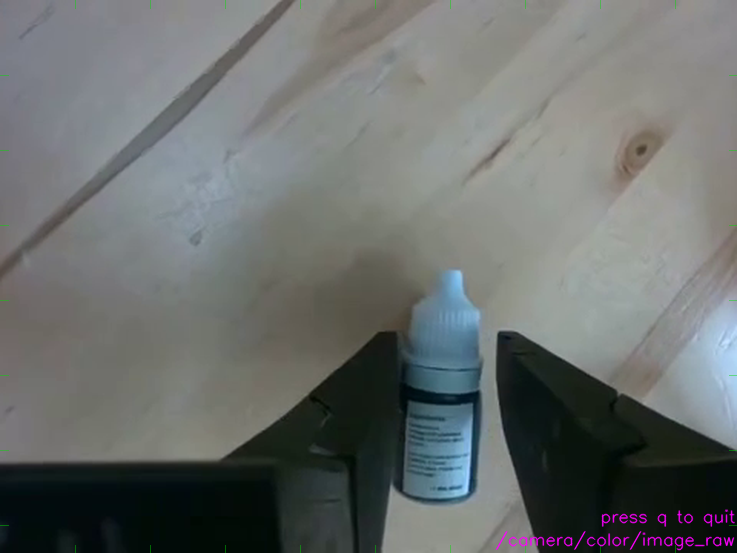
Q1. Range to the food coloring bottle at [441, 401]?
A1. approx. 9.6 centimetres

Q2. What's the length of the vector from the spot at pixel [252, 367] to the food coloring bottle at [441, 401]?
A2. approx. 4.2 centimetres

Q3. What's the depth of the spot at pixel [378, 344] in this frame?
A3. approx. 9.8 centimetres

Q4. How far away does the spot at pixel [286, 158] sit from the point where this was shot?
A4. approx. 10.9 centimetres

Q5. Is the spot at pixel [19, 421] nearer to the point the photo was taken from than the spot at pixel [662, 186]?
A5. yes

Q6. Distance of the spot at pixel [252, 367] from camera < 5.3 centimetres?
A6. no

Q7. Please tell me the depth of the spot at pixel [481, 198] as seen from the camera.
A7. approx. 11.7 centimetres

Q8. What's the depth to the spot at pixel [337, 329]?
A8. approx. 11.3 centimetres

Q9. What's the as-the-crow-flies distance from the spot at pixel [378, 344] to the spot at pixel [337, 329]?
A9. approx. 1.8 centimetres

